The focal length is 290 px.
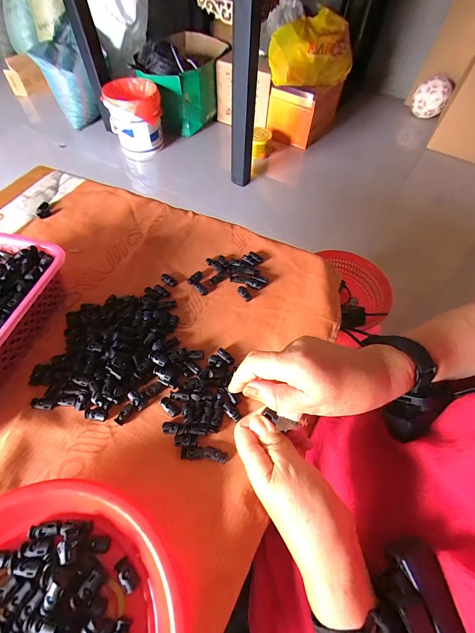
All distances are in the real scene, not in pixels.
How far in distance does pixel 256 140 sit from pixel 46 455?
165.1 centimetres

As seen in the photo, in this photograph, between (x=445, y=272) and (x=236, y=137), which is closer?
(x=236, y=137)

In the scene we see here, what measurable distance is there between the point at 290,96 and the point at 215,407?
170.2 centimetres

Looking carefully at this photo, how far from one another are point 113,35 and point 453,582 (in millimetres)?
2207

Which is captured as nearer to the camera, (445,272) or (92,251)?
(92,251)

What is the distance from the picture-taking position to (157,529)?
29.7 centimetres

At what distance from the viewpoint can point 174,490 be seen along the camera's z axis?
0.322m

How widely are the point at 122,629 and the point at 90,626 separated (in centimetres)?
2.7

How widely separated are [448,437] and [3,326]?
48.5 centimetres

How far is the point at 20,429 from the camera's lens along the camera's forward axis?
346 mm

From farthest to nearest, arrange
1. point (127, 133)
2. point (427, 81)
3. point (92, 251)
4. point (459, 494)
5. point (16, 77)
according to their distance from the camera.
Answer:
1. point (427, 81)
2. point (16, 77)
3. point (127, 133)
4. point (92, 251)
5. point (459, 494)

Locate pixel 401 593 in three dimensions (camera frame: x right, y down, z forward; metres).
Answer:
(0.113, 0.191, 0.199)

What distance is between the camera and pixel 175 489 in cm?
32.3

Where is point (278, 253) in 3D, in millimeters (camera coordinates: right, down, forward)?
(75, -115, 525)

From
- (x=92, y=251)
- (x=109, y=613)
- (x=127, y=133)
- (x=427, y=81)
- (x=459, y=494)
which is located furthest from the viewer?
(x=427, y=81)

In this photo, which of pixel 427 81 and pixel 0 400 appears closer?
pixel 0 400

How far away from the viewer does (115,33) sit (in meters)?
1.470

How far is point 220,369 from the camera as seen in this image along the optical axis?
391 mm

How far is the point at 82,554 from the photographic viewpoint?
10.80 inches

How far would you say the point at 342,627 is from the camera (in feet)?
0.621

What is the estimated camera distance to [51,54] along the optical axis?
1.527 metres

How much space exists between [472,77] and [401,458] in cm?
208.3

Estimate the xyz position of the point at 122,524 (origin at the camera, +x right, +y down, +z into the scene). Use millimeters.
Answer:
(-113, 204, 283)
